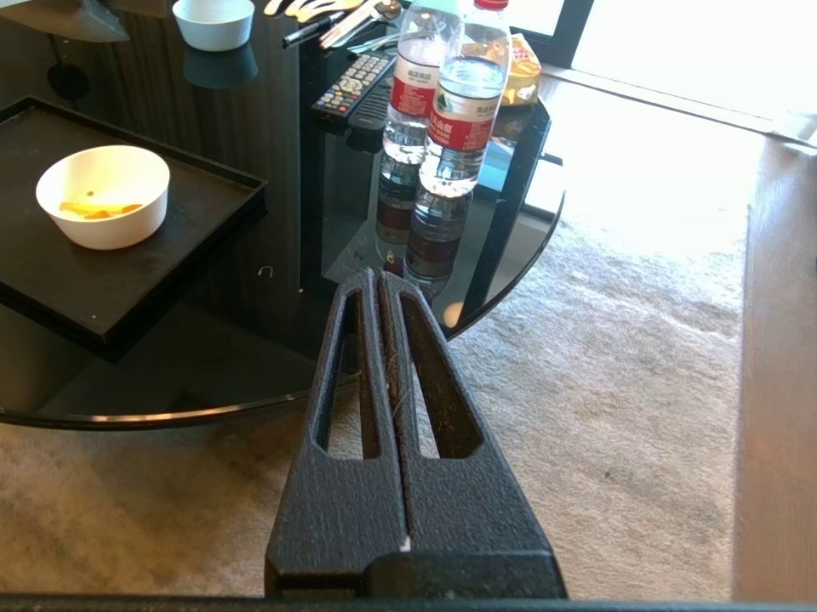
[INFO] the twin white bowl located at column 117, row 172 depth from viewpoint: 55.8 centimetres.
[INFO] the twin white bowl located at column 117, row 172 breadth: 12.2 centimetres.
